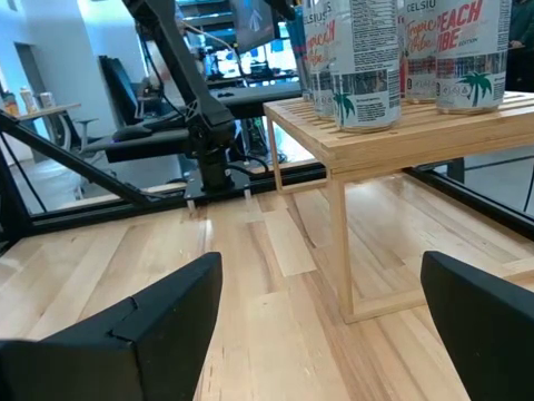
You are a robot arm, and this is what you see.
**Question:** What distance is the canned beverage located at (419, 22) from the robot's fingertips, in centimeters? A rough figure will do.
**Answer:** 35 centimeters

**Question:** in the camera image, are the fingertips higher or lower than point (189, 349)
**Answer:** Higher

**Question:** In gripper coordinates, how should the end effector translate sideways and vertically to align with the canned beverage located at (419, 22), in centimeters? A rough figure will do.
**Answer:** Right by 12 centimeters; up by 10 centimeters

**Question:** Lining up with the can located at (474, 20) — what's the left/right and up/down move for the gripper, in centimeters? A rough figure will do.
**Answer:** Right by 14 centimeters; up by 9 centimeters

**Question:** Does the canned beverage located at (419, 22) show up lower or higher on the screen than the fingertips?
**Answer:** Higher

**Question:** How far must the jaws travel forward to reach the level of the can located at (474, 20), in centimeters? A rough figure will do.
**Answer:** 22 centimeters

